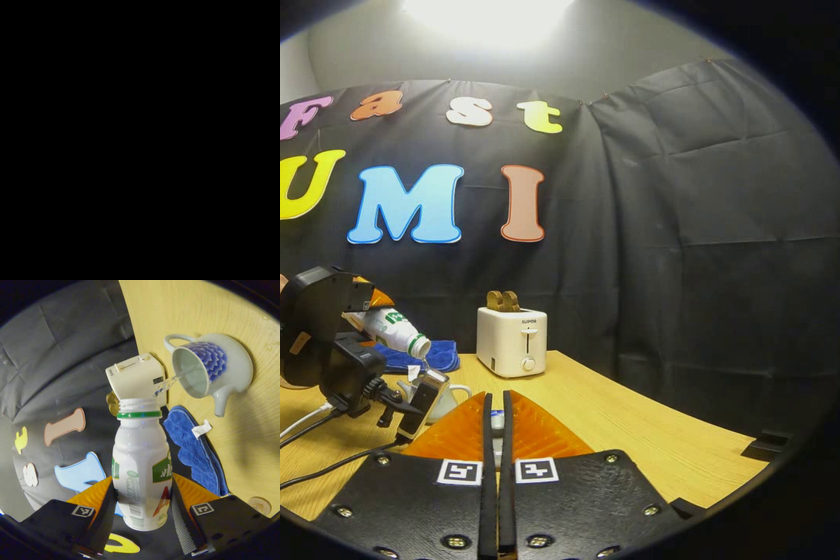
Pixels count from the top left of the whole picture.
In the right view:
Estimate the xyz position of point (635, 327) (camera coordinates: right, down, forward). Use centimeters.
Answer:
(22.1, 14.6, 67.4)

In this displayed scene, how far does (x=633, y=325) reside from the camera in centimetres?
68.2

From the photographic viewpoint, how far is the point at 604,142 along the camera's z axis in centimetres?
86.6

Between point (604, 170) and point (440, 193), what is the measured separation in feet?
1.95

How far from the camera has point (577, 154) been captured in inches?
35.01

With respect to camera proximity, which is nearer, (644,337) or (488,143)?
(644,337)

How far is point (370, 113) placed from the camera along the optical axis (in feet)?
1.80

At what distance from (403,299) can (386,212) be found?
31.0 cm

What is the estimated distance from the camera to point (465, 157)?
27.91 inches

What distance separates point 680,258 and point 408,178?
842mm

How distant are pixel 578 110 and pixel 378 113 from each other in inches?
35.80

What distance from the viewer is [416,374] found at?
1.358ft

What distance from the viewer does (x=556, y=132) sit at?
2.914 ft

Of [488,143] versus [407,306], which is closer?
[407,306]

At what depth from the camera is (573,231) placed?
841 millimetres

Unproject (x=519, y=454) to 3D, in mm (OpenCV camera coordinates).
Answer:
(-10, 75, 71)
